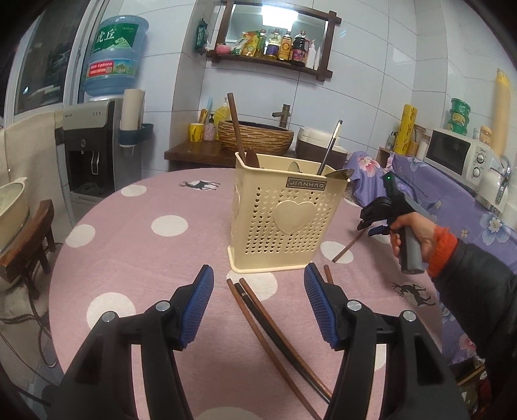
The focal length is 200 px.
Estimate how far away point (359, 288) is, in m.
0.282
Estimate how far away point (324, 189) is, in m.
0.232
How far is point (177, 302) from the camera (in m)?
0.081
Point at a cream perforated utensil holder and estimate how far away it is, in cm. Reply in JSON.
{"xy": [282, 210], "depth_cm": 23.4}
